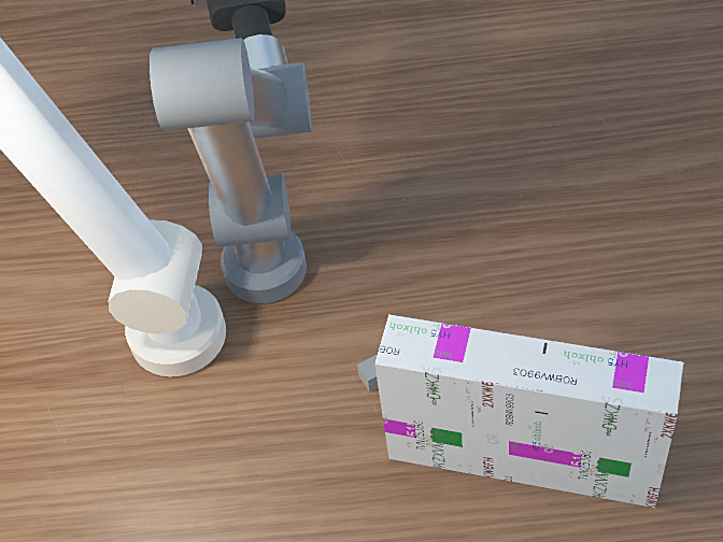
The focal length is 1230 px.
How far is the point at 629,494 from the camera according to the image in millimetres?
1251

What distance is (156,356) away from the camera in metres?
1.385

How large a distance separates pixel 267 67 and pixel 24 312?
43.3 cm

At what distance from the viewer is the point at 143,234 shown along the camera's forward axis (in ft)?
4.165

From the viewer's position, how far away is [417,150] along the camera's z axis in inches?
62.18

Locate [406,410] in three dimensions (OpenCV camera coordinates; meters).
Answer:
(0.044, 0.139, 1.225)

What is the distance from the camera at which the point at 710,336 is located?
1.378 m

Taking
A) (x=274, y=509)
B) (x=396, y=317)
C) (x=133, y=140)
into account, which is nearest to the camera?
(x=396, y=317)

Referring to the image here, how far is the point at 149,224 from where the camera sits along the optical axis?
1.285 m

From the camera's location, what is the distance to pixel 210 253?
1.510 metres

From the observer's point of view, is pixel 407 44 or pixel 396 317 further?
pixel 407 44

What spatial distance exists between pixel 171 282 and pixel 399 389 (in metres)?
0.279

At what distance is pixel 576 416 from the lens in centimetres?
115.3

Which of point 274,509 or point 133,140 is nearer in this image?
point 274,509

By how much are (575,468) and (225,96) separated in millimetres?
508

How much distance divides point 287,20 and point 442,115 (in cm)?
29.0

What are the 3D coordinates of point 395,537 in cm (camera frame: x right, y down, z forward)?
(3.5, 27.4, 127.0)

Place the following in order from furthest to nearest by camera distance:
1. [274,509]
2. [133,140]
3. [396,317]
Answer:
[133,140] > [274,509] > [396,317]

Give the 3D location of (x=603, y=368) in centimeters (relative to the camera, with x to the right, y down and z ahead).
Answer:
(22.5, 9.1, 114.2)

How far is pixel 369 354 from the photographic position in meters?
1.404

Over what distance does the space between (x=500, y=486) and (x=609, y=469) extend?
5.00 inches

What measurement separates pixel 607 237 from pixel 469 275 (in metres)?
0.174
